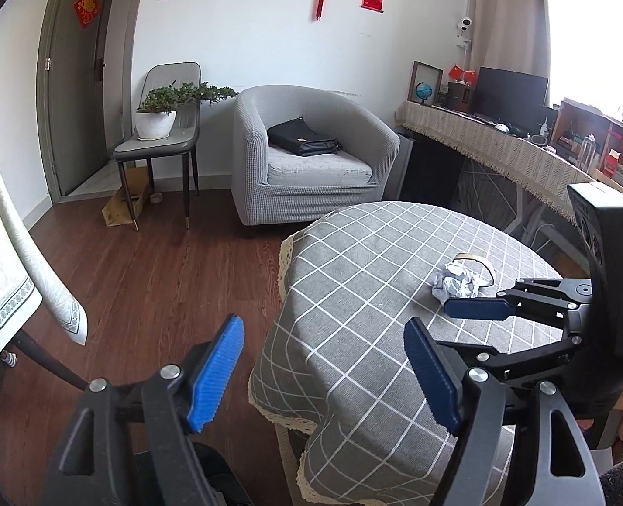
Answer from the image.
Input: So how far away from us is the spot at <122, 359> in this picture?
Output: 63.9 cm
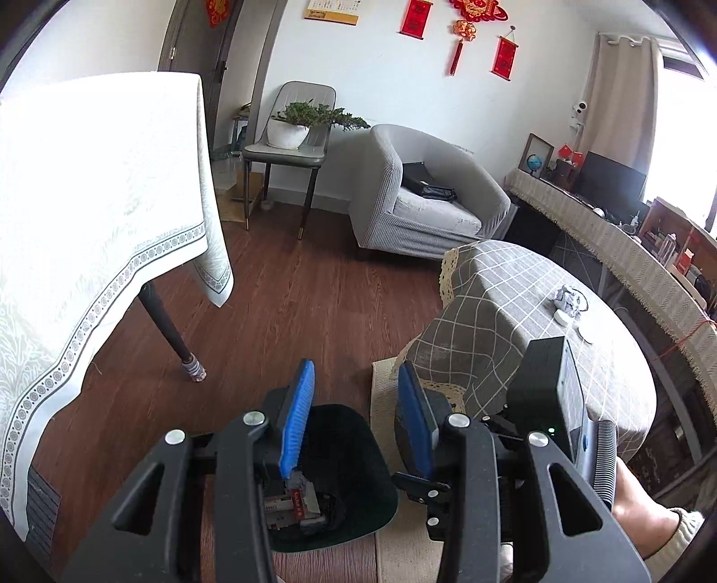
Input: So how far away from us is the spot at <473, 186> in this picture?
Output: 129.5 cm
